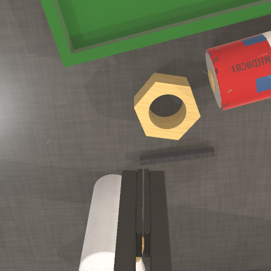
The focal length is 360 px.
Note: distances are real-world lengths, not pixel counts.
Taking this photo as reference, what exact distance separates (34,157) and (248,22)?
0.490 ft

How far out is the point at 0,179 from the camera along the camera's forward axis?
0.236m

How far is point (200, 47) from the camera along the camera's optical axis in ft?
0.645

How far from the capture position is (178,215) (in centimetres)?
24.9

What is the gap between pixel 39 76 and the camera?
204 mm

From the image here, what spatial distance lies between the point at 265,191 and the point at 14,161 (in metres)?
0.166

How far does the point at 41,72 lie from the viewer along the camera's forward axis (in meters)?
0.203

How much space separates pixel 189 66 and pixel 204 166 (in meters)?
0.067

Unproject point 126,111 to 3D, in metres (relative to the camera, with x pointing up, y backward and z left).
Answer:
(0.014, -0.214, 0.005)

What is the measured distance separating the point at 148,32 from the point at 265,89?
0.066 m

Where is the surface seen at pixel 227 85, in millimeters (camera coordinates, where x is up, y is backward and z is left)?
(24, -172, -44)

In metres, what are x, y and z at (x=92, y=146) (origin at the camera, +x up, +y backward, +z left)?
(-0.007, -0.225, 0.027)

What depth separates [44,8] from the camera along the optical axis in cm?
17.6

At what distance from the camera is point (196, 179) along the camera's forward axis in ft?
0.772

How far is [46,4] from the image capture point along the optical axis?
175 millimetres

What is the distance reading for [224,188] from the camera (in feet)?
0.783
